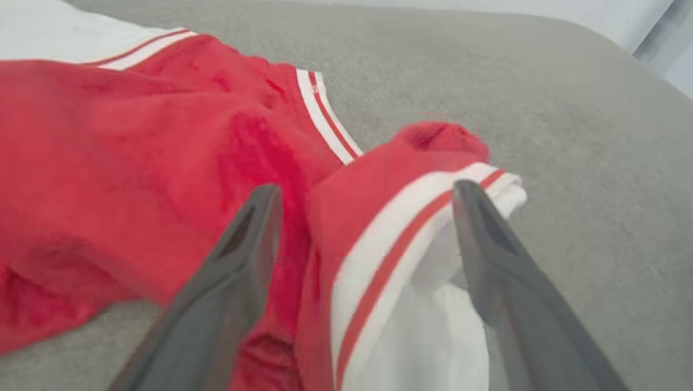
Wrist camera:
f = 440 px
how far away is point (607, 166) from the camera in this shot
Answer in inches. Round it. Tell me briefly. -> About 11 inches from the camera.
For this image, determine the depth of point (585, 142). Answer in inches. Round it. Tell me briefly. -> Roughly 12 inches from the viewpoint.
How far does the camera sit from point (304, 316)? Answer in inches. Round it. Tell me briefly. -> Point (304, 316) sits about 6 inches away.
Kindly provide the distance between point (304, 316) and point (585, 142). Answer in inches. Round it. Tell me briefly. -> Around 10 inches, point to point.
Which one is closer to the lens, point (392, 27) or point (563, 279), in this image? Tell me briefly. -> Point (563, 279) is closer to the camera.
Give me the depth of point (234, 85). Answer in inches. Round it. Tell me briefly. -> I'd say 9 inches.
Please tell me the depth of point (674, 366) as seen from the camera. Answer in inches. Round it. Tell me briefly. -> Roughly 8 inches from the viewpoint.
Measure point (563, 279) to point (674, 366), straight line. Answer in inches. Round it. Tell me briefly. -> The distance is about 3 inches.
